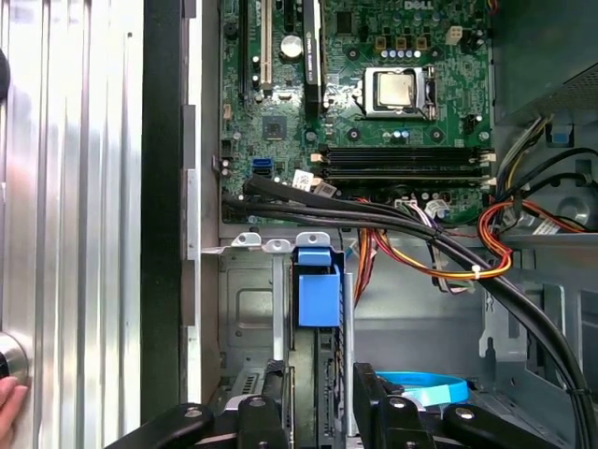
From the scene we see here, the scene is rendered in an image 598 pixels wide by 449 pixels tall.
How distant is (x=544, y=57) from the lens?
10.76 inches

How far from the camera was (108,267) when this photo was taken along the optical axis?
346 millimetres

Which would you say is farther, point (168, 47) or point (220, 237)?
point (220, 237)

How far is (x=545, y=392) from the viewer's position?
265 mm

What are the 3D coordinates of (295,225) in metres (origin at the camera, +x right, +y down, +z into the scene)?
(-0.003, -0.003, 0.334)

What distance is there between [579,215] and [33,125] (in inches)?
20.64

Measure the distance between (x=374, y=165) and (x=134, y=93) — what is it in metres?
0.238

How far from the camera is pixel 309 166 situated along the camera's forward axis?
33.1 cm

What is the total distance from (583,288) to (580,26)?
169 millimetres

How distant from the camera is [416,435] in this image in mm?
89

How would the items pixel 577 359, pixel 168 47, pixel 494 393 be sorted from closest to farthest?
1. pixel 168 47
2. pixel 577 359
3. pixel 494 393

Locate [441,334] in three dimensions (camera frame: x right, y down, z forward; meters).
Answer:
(0.133, 0.098, 0.343)

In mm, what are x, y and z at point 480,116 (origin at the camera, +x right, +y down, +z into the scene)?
(165, -103, 334)

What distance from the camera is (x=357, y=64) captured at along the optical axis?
1.103 ft

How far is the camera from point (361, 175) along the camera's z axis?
12.14 inches

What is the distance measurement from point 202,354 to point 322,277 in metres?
0.071

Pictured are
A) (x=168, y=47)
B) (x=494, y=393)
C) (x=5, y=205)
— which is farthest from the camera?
(x=5, y=205)

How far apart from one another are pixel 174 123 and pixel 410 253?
0.814ft

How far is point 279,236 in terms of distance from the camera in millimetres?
333

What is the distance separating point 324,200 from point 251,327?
5.87 inches

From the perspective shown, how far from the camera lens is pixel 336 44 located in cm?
33.7

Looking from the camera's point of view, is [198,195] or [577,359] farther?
[577,359]

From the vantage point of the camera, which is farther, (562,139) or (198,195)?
(562,139)
